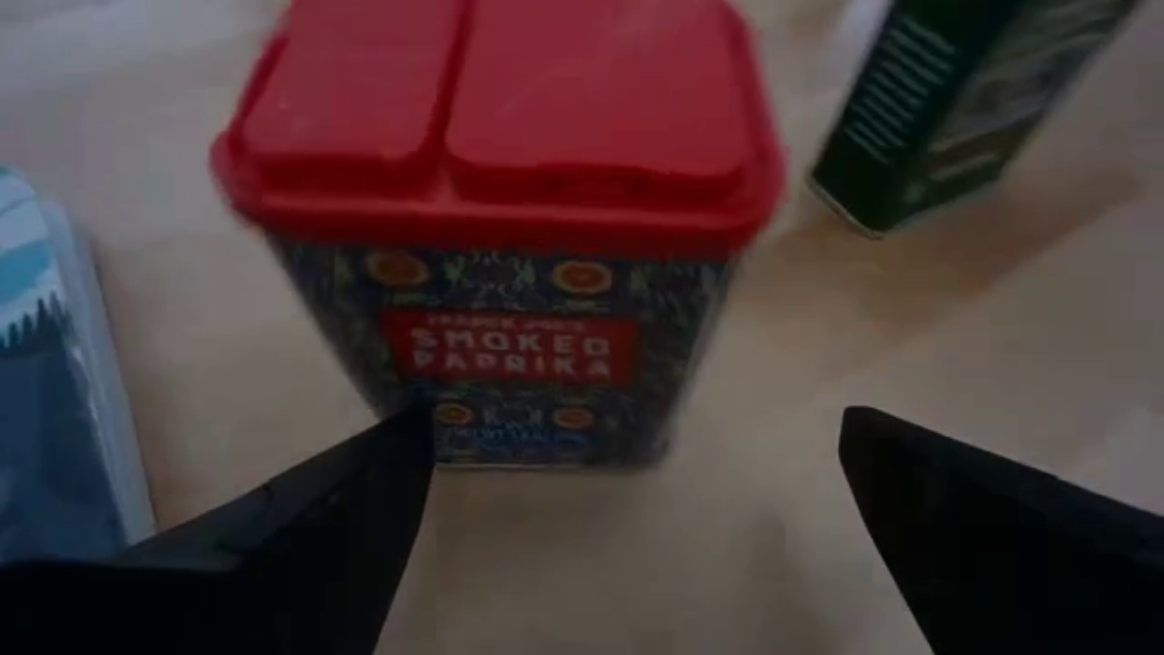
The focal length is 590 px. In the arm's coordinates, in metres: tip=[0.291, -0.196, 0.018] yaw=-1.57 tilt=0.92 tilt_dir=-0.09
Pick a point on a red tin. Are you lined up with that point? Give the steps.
Red tin: at (501, 217)
Spot straight below the gripper: (640, 435)
Gap right in the picture ≈ -0.025 m
Gap up in the picture ≈ 0.001 m
Picture right, in the arm's axes = (cos(yaw), sin(yaw)) = (cos(-1.57), sin(-1.57)) = (0.001, -1.000)
Picture up, in the arm's axes = (-sin(yaw), cos(yaw)) = (1.000, 0.001)
Move = gap right * picture right + gap up * picture up = -0.025 * (0.001, -1.000) + 0.001 * (1.000, 0.001) = (0.001, 0.025) m
Target = tip + move = (0.291, -0.196) + (0.001, 0.025) = (0.292, -0.171) m
Distance to move = sqrt(0.001^2 + 0.025^2) = 0.025 m
Lined up (within 0.02 m)? 0.025 >= 0.02, so no
